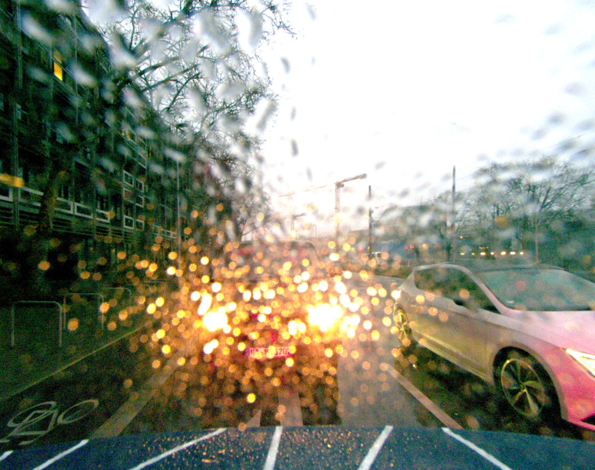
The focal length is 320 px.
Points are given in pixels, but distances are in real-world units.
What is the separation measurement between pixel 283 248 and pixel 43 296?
33.4ft

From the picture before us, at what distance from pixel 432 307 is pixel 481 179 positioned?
6359cm

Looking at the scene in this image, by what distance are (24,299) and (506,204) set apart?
257ft

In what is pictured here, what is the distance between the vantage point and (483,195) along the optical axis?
58.5 meters

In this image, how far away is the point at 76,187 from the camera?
23009 millimetres

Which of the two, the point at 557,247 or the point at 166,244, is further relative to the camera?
the point at 557,247

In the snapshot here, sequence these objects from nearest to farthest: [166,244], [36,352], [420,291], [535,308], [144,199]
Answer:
[535,308], [420,291], [36,352], [144,199], [166,244]

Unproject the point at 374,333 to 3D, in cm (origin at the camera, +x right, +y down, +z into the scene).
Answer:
(167, 218, 703)

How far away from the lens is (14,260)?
22052 mm

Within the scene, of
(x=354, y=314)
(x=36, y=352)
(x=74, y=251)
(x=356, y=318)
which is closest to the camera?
(x=36, y=352)

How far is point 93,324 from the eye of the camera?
27.1ft

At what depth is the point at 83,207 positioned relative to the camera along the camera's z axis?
21.6 metres

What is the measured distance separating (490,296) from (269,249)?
371 centimetres

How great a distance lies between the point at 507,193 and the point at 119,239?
62.7m

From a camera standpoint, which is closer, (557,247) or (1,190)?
(1,190)

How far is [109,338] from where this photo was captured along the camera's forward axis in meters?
6.94

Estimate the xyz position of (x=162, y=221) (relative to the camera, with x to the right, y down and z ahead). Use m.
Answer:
(-18.69, -1.65, 44.07)

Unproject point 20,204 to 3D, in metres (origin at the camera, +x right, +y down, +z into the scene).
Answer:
(-15.30, -1.62, 17.29)

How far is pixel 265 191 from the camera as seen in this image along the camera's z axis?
212 feet

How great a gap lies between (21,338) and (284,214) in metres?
57.6

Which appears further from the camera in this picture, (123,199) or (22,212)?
(123,199)

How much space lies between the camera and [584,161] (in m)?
59.2

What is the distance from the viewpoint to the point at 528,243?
67.8 metres
